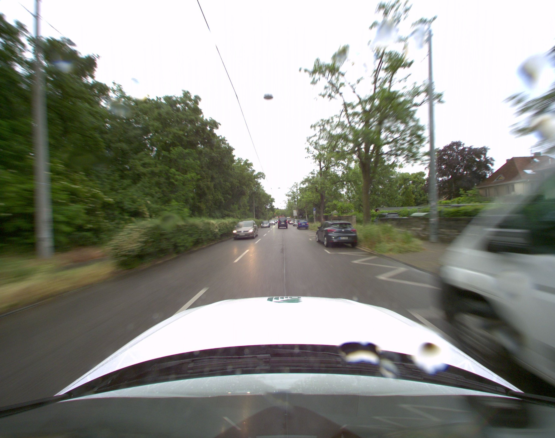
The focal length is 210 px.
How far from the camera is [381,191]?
39079mm

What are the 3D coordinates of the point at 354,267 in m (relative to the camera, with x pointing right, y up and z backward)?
(2.30, -1.53, -6.53)

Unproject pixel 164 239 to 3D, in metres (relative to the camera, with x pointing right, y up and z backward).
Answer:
(-4.86, -0.90, -8.64)

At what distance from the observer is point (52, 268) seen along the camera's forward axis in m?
5.02

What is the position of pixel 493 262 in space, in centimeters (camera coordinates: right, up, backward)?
(201, -42, -197)

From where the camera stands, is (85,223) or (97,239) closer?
(85,223)

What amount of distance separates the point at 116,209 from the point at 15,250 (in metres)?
7.12

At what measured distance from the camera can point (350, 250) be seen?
9840 mm

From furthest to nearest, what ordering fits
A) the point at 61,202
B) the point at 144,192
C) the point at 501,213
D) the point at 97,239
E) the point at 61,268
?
1. the point at 144,192
2. the point at 97,239
3. the point at 61,202
4. the point at 61,268
5. the point at 501,213

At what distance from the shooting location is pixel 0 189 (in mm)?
9535

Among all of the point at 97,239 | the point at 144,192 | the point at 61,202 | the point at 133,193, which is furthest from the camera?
the point at 144,192

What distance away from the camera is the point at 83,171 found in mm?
13223

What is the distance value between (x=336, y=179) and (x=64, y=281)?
27.7 metres

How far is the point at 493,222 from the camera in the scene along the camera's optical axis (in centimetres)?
202

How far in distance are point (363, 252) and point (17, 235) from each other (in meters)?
16.9

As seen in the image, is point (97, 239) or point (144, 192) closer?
point (97, 239)

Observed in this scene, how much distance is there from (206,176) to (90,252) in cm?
2346

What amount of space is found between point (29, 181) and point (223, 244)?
9408 millimetres

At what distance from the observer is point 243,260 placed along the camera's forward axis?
7864 millimetres

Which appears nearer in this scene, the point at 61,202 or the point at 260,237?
the point at 61,202

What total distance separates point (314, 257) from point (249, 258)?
261cm

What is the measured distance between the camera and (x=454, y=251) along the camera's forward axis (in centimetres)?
246

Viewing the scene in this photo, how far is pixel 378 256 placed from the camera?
9.02 meters
